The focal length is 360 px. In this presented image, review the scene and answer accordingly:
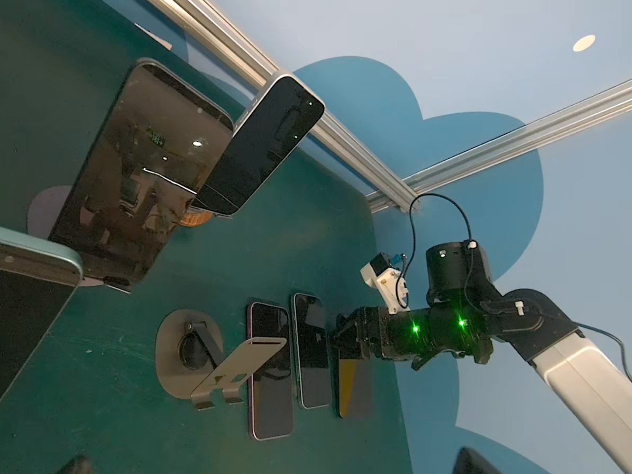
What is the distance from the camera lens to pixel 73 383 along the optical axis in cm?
24.1

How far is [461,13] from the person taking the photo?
48.6cm

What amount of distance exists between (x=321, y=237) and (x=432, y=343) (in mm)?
243

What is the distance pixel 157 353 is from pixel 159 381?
24mm

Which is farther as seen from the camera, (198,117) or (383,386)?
(383,386)

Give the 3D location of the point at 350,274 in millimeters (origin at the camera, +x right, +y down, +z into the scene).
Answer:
(59, 69, 666)

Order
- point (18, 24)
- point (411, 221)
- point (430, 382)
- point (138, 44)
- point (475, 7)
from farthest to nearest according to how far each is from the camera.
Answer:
point (411, 221) > point (430, 382) > point (475, 7) > point (138, 44) > point (18, 24)

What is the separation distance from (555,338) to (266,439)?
12.41 inches

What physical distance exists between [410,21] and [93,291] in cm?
46.6

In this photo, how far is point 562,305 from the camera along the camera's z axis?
0.640 meters

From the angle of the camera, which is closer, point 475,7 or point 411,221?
point 475,7

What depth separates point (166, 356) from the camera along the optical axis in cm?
31.1

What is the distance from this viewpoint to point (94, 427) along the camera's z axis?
0.244 m

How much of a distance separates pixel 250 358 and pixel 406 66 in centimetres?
44.4

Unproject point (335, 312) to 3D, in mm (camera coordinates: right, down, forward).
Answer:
(28, 120, 586)

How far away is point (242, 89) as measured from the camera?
20.23 inches

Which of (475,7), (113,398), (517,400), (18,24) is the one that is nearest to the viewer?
(113,398)

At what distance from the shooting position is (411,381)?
0.715 m

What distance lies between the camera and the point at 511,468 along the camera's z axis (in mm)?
605

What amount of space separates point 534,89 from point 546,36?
0.336 feet

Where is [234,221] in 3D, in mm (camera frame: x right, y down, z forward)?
(-107, -16, 444)

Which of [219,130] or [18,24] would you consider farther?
[18,24]

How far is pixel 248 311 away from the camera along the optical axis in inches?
16.36
